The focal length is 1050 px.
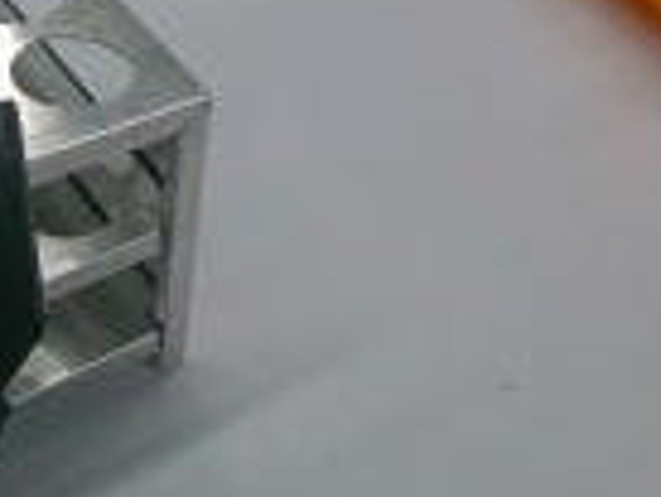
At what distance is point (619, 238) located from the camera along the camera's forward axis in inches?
10.68

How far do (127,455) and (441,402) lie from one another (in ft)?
0.216

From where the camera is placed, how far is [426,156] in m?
0.282

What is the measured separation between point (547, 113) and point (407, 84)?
4.2cm

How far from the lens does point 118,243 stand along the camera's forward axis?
0.629ft

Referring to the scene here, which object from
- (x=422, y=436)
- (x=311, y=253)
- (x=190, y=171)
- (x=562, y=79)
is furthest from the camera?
(x=562, y=79)

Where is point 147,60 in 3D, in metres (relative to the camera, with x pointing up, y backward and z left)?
(0.032, -0.179, 0.031)

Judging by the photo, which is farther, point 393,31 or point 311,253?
point 393,31

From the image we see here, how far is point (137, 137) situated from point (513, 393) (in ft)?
0.354

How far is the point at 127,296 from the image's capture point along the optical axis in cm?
21.9

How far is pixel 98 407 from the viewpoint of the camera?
22.0 cm

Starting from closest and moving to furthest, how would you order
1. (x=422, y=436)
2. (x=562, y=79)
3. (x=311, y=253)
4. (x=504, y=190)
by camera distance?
(x=422, y=436)
(x=311, y=253)
(x=504, y=190)
(x=562, y=79)

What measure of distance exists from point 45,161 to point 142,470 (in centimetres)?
7.5

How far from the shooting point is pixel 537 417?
0.232 m

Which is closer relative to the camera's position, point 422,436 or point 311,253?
point 422,436

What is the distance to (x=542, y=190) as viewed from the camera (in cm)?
28.0

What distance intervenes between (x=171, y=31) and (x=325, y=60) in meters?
0.045

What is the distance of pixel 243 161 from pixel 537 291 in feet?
0.266

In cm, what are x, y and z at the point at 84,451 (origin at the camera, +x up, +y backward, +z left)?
(-3.8, -21.3, 4.7)

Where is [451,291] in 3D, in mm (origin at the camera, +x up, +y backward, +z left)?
(-10, -252, -29)

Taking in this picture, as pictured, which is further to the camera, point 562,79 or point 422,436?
point 562,79

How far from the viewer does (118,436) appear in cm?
21.6

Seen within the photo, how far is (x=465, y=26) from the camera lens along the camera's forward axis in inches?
12.76
